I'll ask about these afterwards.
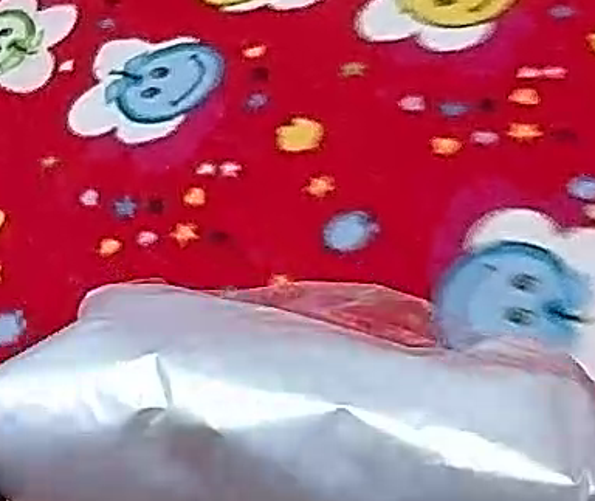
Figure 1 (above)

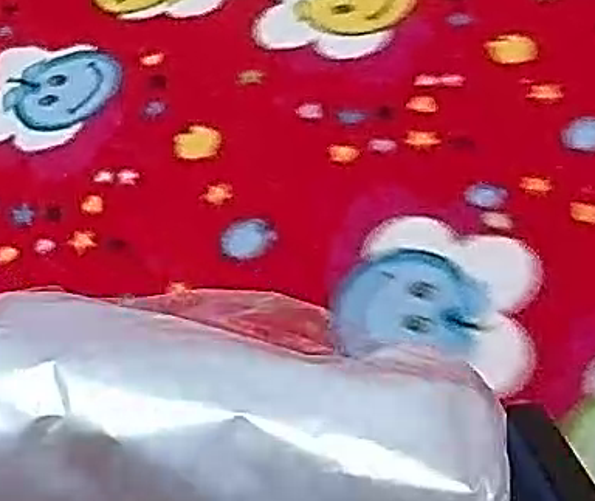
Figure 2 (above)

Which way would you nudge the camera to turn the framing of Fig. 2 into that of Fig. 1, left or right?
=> Left.
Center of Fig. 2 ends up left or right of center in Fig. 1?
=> Right.
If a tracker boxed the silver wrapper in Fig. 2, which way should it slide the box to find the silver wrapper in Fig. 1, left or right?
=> Right.
